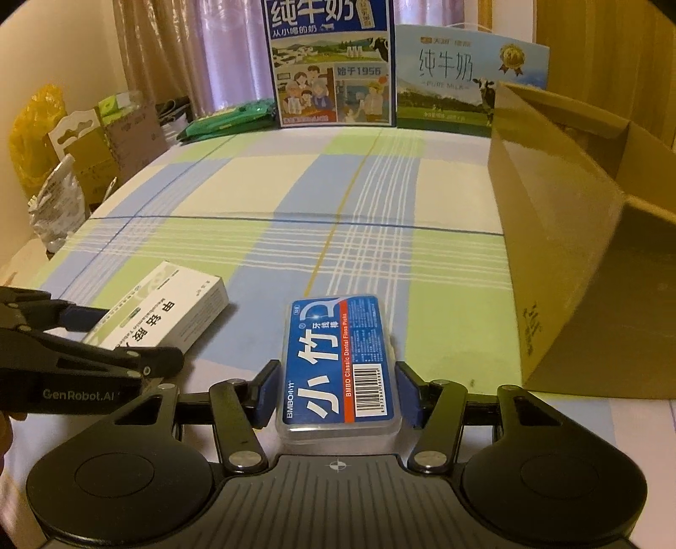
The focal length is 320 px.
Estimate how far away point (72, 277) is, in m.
0.285
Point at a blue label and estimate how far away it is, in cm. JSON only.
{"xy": [336, 380], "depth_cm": 12.7}
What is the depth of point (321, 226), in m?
0.302
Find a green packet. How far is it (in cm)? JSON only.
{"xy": [257, 115], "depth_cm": 53.4}
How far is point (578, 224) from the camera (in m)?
0.112
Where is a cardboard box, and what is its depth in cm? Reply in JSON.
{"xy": [172, 305], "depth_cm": 19.6}
